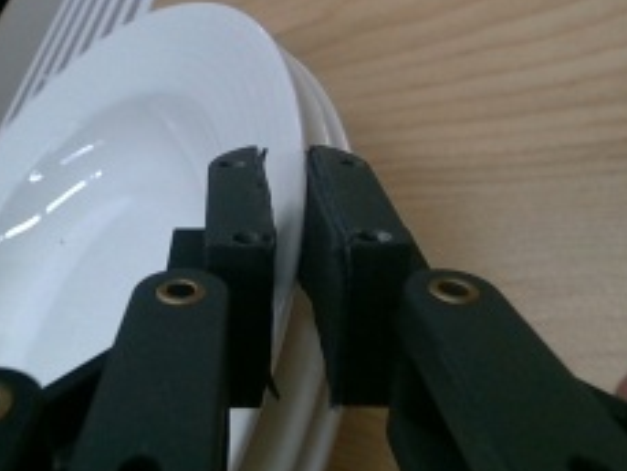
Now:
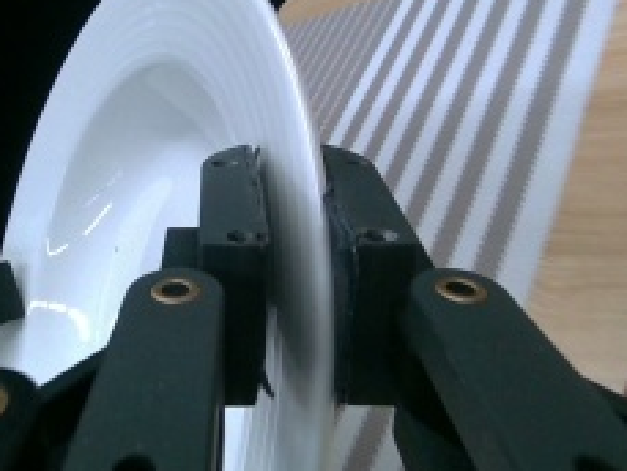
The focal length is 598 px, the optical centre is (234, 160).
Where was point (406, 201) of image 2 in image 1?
[96, 14]
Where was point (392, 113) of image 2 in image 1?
out of view
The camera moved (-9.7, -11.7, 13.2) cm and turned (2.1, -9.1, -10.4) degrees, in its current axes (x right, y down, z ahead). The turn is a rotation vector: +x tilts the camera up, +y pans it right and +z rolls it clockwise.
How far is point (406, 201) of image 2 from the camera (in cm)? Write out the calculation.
In image 1: (96, 14)
Lens distortion: small
Without the rotation = (96, 14) rotated by (-2.1, 9.1, 10.4) degrees = (219, 26)
Parallax in x = 219 - 406 = -187 px
Pixels from centre = 219 - 234 = -15 px
Depth = (focal length · move right - pixels from centre · move ahead) / parallax = (598 · (-9.7) - (-15) · 13.2) / (-187) = (-5800.6 - (-198)) / (-187) = -5602.6 / (-187) = 30.0 cm
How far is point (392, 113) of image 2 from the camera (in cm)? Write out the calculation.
In image 1: out of view, so can't triangulate
Estimated depth ≈ 35.1 cm
